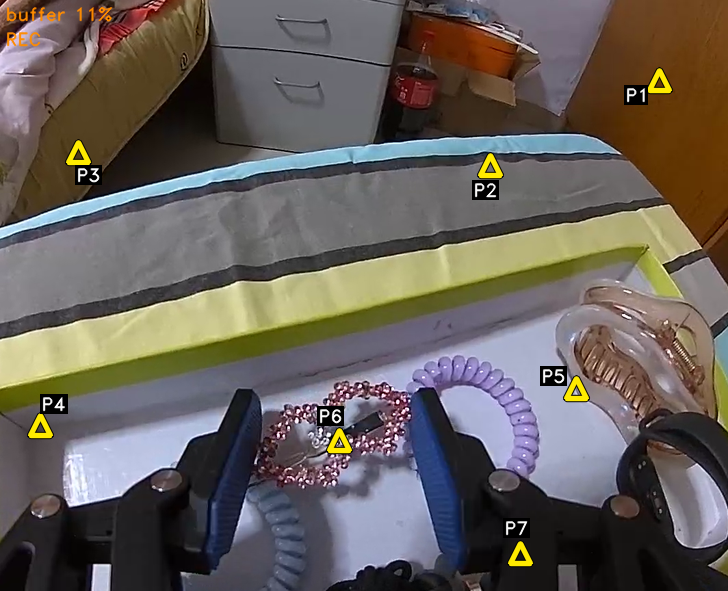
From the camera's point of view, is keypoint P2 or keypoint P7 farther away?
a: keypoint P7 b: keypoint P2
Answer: b: keypoint P2
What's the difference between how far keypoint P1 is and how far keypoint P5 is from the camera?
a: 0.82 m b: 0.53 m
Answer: b: 0.53 m
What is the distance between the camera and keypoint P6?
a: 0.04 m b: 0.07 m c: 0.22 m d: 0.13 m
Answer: d: 0.13 m
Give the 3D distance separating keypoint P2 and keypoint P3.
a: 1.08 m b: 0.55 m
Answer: b: 0.55 m
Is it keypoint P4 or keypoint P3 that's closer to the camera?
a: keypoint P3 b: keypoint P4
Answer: b: keypoint P4
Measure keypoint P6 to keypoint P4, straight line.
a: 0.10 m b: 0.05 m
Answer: a: 0.10 m
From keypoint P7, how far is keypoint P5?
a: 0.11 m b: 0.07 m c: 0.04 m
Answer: a: 0.11 m
